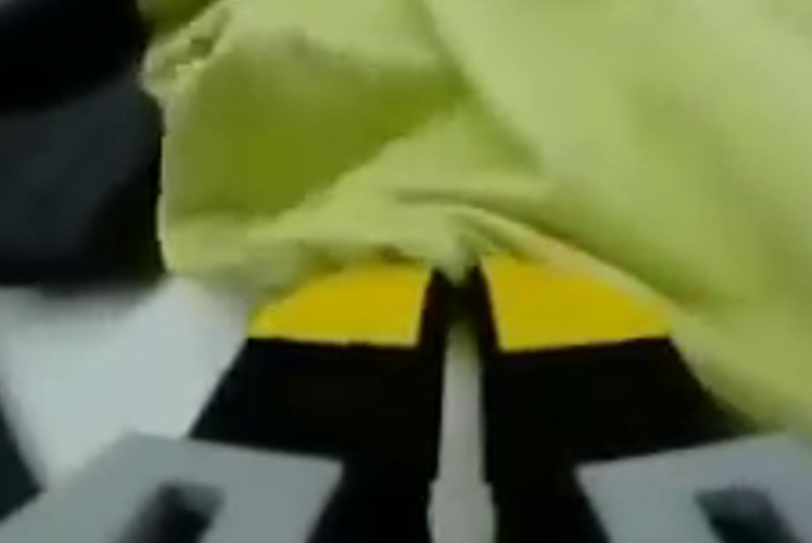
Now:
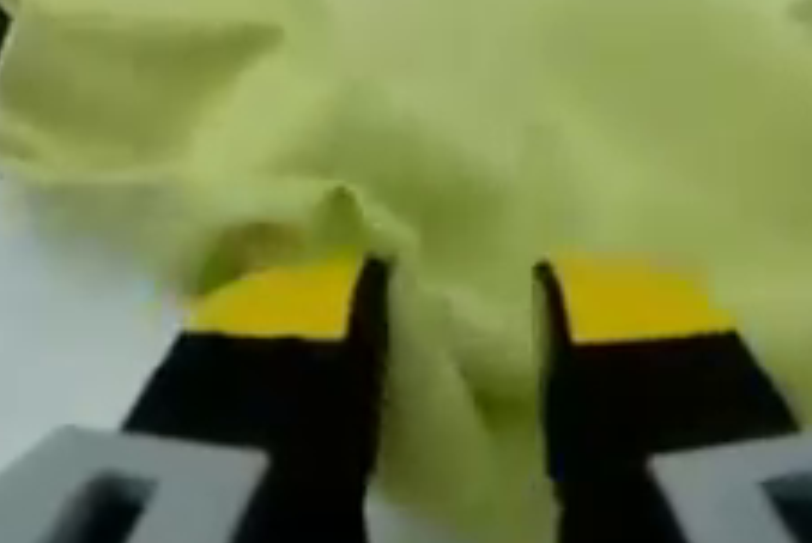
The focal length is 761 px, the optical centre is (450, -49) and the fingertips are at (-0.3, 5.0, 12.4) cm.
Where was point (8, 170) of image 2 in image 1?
[190, 271]
